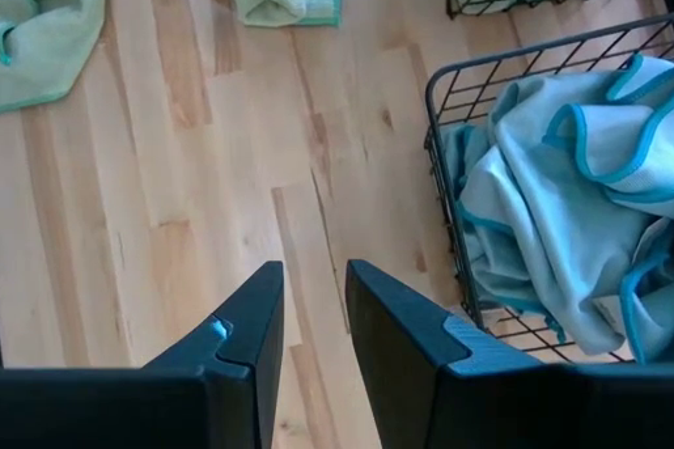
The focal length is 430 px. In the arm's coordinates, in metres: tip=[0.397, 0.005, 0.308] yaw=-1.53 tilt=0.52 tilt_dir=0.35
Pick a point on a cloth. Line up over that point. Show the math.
Cloth: at (572, 168)
Spot straight below the gripper: (349, 273)
Error right in the image ≈ 0.160 m
Error up in the image ≈ 0.076 m
Image right, in the arm's axes = (cos(yaw), sin(yaw)) = (cos(-1.53), sin(-1.53)) = (0.041, -0.999)
Image up, in the arm's axes = (-sin(yaw), cos(yaw)) = (0.999, 0.041)
Move = error right × image right + error up × image up = 0.160 × (0.041, -0.999) + 0.076 × (0.999, 0.041) = (0.082, -0.157) m
New position = tip + move = (0.397, 0.005) + (0.082, -0.157) = (0.479, -0.152) m
Distance to move = √(0.082² + (-0.157)²) = 0.177 m
Lined up already (within 0.02 m)? 0.177 ≥ 0.02, so no
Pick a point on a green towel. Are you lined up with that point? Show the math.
Green towel: at (276, 1)
Spot straight below the gripper: (349, 273)
Error right in the image ≈ -0.064 m
Error up in the image ≈ 0.262 m
Image right, in the arm's axes = (cos(yaw), sin(yaw)) = (cos(-1.53), sin(-1.53)) = (0.041, -0.999)
Image up, in the arm's axes = (-sin(yaw), cos(yaw)) = (0.999, 0.041)
Move = error right × image right + error up × image up = -0.064 × (0.041, -0.999) + 0.262 × (0.999, 0.041) = (0.259, 0.075) m
New position = tip + move = (0.397, 0.005) + (0.259, 0.075) = (0.656, 0.080) m
Distance to move = √(0.259² + 0.075²) = 0.270 m
Lined up (within 0.02 m)? 0.270 ≥ 0.02, so no
